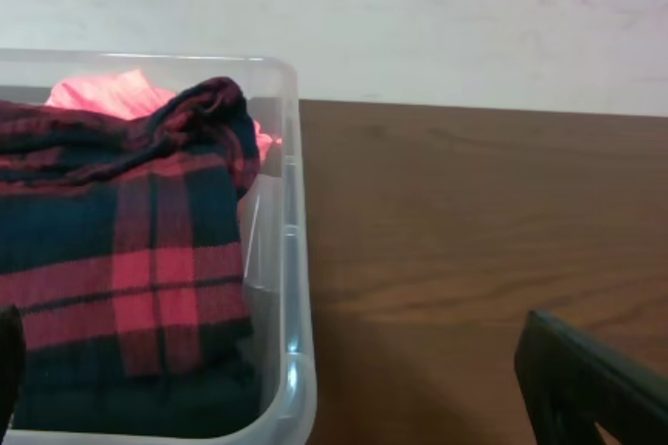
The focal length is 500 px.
Depth-wise, along the approach, the pink cloth at (x=122, y=96) lies in front of the fingers by 24 centimeters.
Relative to where the jaws point in the wrist view, the container at (x=290, y=365) is 3 centimeters down.
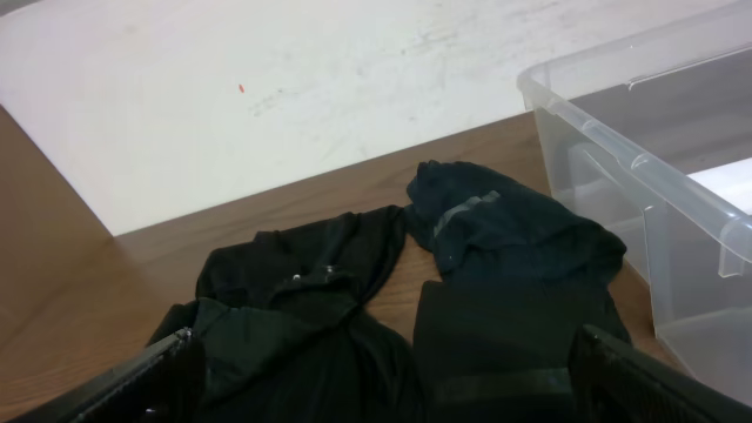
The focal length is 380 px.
Depth-wise, along the approach, the container at (x=638, y=101) lies in front of the fingers by 27 centimeters.
Relative to where the jaws point in the wrist view, the garment at (x=309, y=363) is 12 centimeters down.
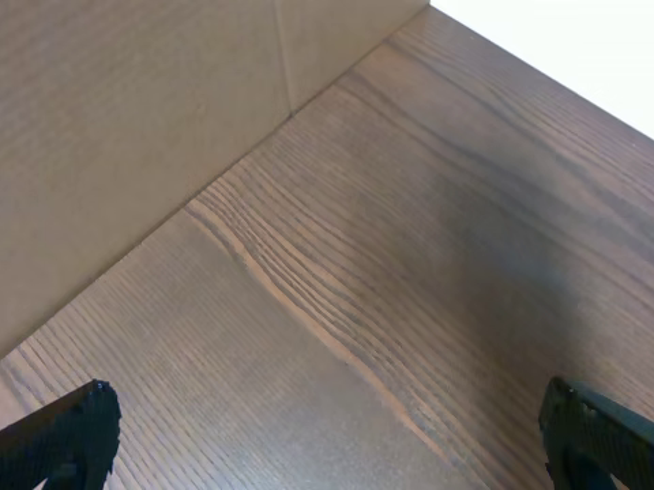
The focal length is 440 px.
Depth-wise, along the approach, the beige board at (x=333, y=29) lies in front of the fingers by 36 centimeters.
Relative to where the jaws point in the wrist view, the beige board at (x=333, y=29) is 7 centimeters up.
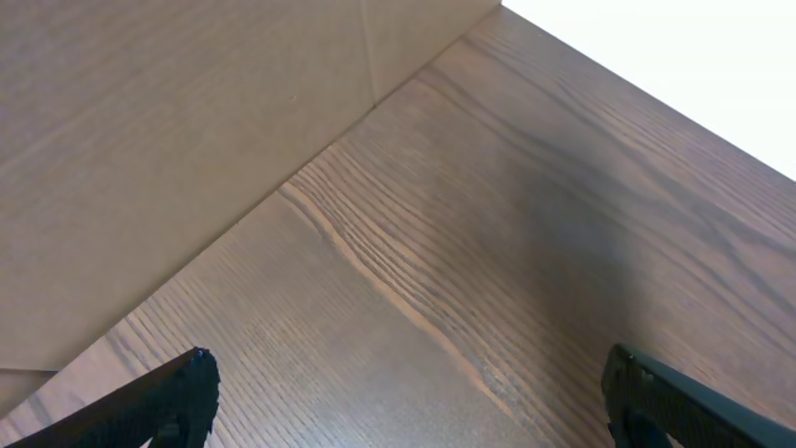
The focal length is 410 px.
Depth-wise, along the approach, the beige board at (x=175, y=100) lies in front of the fingers by 19 centimeters.
Relative to where the jaws point in the wrist view, the beige board at (x=175, y=100) is 3 centimeters up.
